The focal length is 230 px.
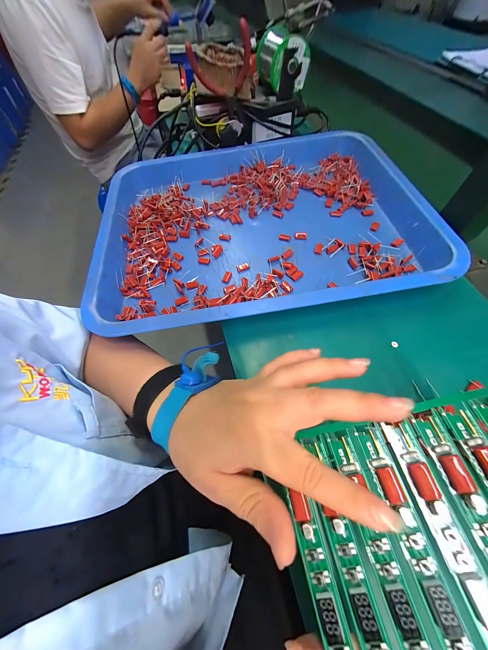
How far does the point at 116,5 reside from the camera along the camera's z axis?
78.8cm

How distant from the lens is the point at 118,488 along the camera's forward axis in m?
0.160

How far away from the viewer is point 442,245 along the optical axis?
261 millimetres

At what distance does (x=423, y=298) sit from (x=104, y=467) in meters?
0.343

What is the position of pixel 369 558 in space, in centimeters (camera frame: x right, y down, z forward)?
(6.4, 11.9, 11.6)

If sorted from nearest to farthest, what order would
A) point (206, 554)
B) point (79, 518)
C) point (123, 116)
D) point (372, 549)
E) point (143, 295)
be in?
point (372, 549)
point (79, 518)
point (206, 554)
point (143, 295)
point (123, 116)

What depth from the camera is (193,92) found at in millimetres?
384

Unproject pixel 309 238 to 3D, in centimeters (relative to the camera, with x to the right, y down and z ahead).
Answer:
(9.1, -12.1, 31.4)

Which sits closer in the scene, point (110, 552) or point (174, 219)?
point (110, 552)

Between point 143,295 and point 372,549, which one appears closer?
point 372,549

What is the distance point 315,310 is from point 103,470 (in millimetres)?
239

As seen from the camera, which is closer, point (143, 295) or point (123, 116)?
point (143, 295)

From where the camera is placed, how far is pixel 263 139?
0.430 m

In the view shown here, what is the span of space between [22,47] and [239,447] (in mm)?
974

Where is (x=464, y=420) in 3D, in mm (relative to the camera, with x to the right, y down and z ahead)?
(125, 54, 129)

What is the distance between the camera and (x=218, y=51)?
38.4 cm

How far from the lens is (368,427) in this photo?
138 mm

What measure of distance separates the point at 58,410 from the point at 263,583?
298 millimetres

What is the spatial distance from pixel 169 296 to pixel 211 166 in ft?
0.915

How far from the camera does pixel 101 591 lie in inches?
5.71

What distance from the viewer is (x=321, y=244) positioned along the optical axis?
0.305 m

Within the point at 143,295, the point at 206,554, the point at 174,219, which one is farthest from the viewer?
the point at 174,219

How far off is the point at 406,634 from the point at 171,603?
0.156 meters
